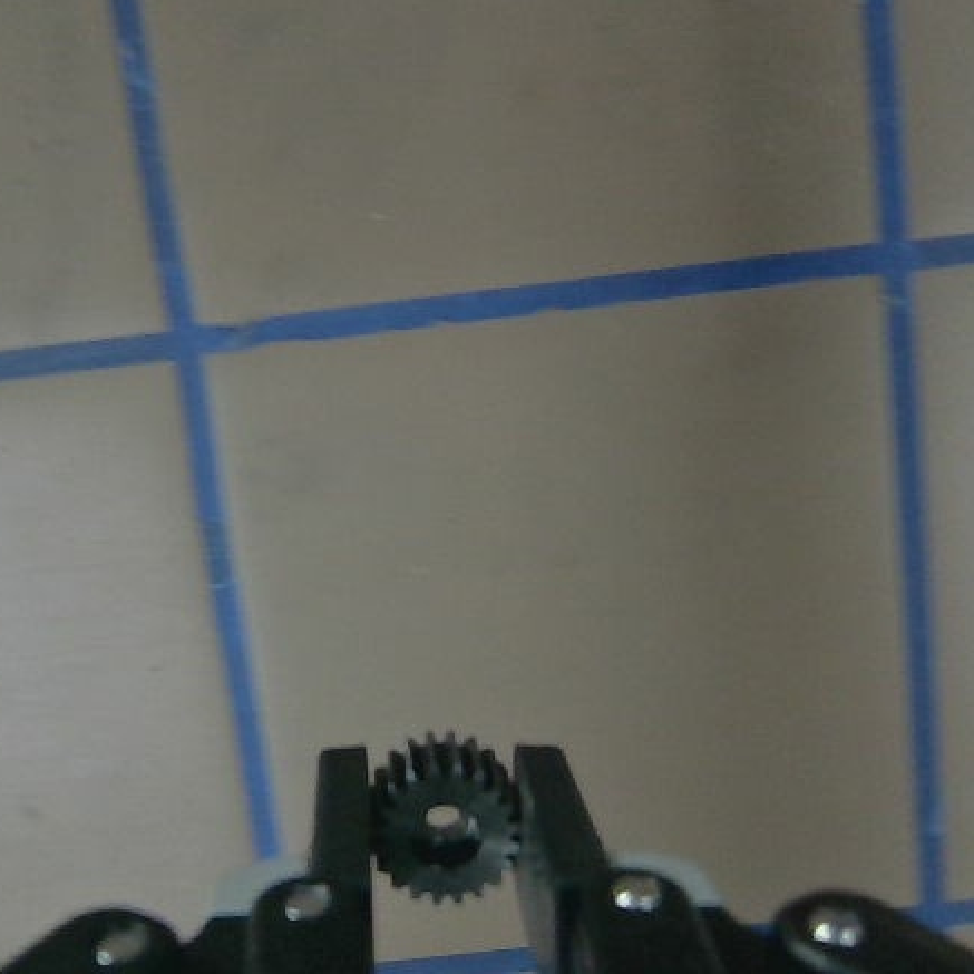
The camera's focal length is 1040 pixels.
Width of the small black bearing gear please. 1.8 cm
